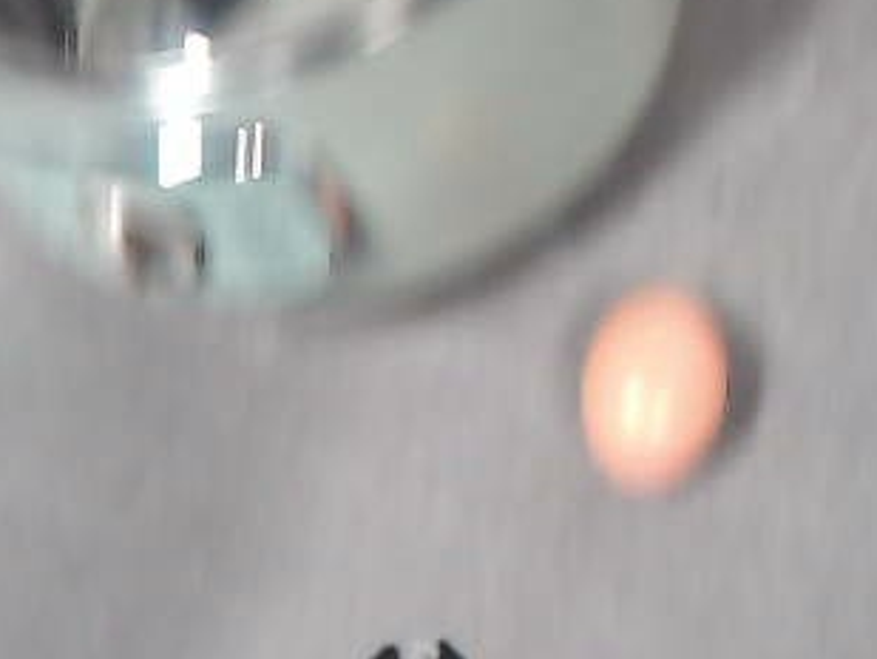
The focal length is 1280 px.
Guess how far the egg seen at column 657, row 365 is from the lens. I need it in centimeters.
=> 37.3 cm
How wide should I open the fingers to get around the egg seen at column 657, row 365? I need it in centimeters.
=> 4.1 cm
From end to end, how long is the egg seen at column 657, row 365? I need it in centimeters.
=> 6.4 cm
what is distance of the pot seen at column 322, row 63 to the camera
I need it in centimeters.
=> 32.7 cm
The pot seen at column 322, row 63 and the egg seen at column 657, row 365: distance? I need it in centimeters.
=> 12.8 cm
